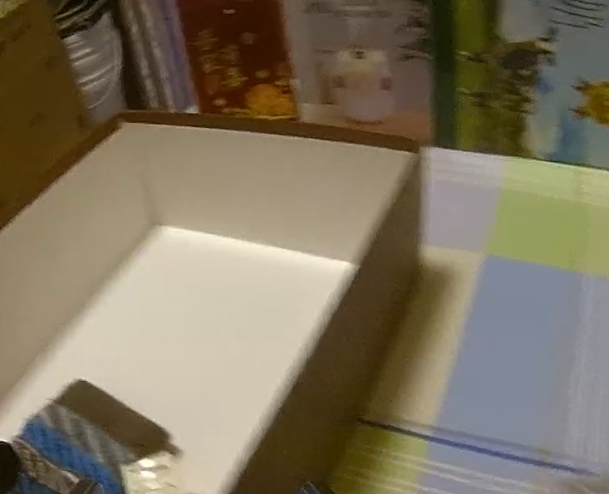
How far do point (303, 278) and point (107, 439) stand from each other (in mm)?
194

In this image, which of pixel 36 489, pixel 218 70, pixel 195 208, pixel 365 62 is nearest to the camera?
pixel 36 489

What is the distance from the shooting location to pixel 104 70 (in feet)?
4.796

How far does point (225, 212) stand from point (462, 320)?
7.93 inches

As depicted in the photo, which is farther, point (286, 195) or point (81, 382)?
point (286, 195)

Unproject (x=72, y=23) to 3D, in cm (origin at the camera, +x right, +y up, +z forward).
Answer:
(-51.6, 54.1, 132.9)

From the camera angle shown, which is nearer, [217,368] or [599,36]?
[217,368]

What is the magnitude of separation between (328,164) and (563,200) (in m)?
0.231

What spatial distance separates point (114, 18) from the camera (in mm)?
1509

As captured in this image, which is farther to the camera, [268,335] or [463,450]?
[268,335]

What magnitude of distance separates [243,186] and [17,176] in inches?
33.73

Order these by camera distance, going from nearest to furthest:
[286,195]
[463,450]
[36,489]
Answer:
[36,489]
[463,450]
[286,195]

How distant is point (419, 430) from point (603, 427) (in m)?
0.118

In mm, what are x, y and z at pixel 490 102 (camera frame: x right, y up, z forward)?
(172, 135, 545)

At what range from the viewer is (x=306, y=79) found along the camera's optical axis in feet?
1.928

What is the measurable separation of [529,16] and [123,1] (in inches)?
50.91

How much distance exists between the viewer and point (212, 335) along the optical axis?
1.410ft

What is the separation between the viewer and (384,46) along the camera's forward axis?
54.2cm

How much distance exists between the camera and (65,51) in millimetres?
1326

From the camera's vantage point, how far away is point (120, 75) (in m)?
1.662

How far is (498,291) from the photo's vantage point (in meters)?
0.441

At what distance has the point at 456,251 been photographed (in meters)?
0.477

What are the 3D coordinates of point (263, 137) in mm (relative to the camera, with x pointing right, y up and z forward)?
(-27, 77, 432)
